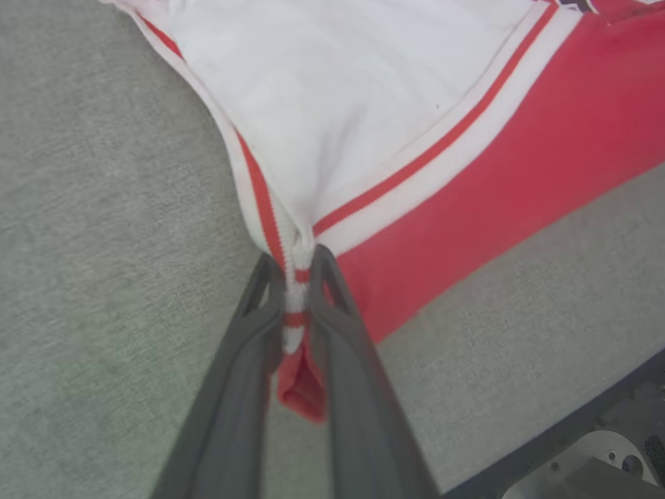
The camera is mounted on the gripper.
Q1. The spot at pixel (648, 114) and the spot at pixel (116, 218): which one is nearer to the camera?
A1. The spot at pixel (116, 218) is closer to the camera.

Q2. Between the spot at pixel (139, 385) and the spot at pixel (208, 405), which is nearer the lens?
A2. The spot at pixel (208, 405), I think.

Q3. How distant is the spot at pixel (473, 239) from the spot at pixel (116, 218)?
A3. approx 15 cm

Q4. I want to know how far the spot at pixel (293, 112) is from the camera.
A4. The spot at pixel (293, 112) sits about 13 cm away.

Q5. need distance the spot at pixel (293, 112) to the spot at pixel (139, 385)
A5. My estimate is 12 cm.

